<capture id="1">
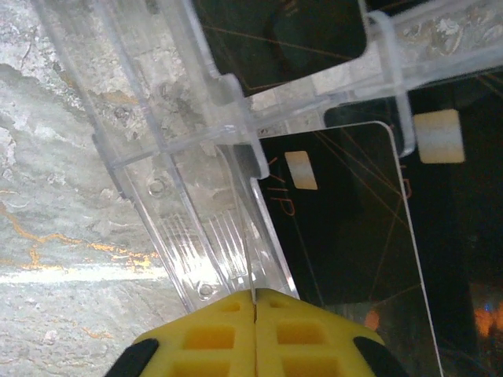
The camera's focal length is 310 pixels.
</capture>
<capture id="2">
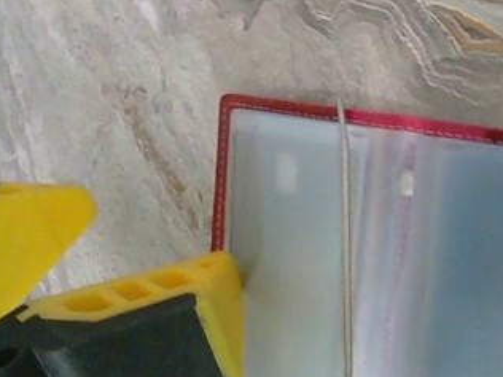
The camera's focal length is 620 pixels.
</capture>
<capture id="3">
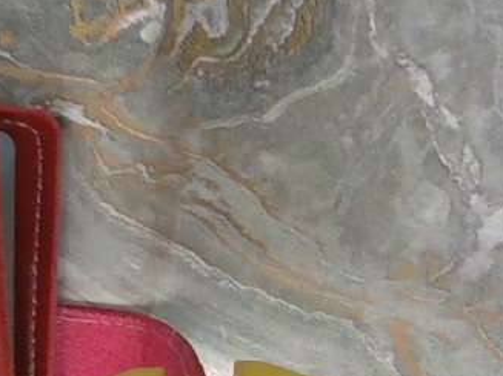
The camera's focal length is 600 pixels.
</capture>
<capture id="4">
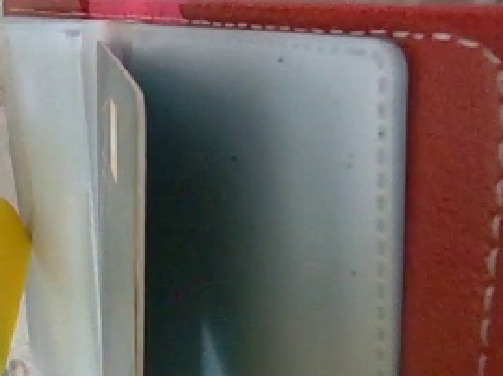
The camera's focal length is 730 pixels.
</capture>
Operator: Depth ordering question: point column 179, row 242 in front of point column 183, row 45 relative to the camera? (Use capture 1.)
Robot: No.
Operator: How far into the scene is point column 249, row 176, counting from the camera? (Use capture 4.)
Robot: It's about 9 cm away.
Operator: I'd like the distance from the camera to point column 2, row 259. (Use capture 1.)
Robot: 14 cm from the camera.
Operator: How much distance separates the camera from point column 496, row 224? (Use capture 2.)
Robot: Estimated at 13 cm.
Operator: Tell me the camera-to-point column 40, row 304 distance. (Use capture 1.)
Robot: Its depth is about 15 cm.
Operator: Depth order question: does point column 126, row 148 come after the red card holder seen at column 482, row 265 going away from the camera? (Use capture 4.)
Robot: Yes.
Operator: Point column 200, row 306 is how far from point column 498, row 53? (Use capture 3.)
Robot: Around 8 cm.
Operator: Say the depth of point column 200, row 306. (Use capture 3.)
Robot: That's 12 cm.
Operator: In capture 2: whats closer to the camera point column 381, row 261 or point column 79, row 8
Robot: Point column 381, row 261 is nearer the lens.
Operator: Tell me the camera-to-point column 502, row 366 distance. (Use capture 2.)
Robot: Looks like 13 cm.
